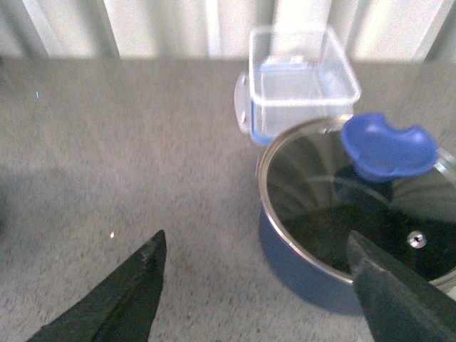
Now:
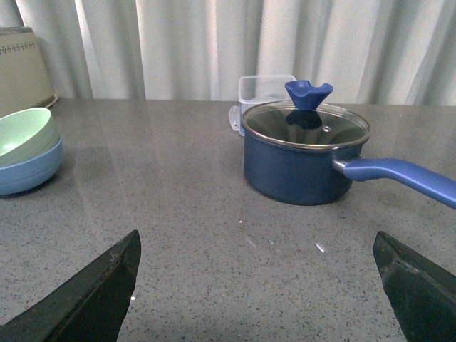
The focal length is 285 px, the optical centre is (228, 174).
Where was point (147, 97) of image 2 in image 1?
[122, 53]
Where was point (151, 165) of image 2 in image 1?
[125, 213]
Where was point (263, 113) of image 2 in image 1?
[295, 163]
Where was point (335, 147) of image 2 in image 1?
hidden
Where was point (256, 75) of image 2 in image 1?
[274, 26]
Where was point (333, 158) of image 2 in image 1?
hidden
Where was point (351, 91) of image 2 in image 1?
[408, 46]
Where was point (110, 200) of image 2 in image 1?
[64, 301]
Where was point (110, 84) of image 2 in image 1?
[67, 36]
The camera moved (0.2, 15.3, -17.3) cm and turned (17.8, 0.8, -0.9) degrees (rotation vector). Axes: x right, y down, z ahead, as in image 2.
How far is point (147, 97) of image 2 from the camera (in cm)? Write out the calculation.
Match in image 1: (122, 53)
Lens distortion: small
With the camera's turn undone = (122, 53) rotated by (-17.8, -0.8, 0.9) degrees = (127, 146)
Parallax in y = 146 - 97 = 49 px
Pixels from centre = 146 - 174 = -28 px
Depth = (focal length × move down - pixels from centre × move ahead) / parallax = (285 × 15.3 - (-28) × (-17.3)) / 49 = (4360.5 - 484.4) / 49 = 3876.1 / 49 = 79.1 cm
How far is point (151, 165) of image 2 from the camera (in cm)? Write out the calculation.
Match in image 1: (125, 213)
Lens distortion: small
With the camera's turn undone = (125, 213) rotated by (-17.8, -0.8, 0.9) degrees = (109, 309)
Parallax in y = 309 - 165 = 144 px
Pixels from centre = 309 - 174 = 135 px
Depth = (focal length × move down - pixels from centre × move ahead) / parallax = (285 × 15.3 - 135 × (-17.3)) / 144 = (4360.5 - (-2335.5)) / 144 = 6696 / 144 = 46.5 cm
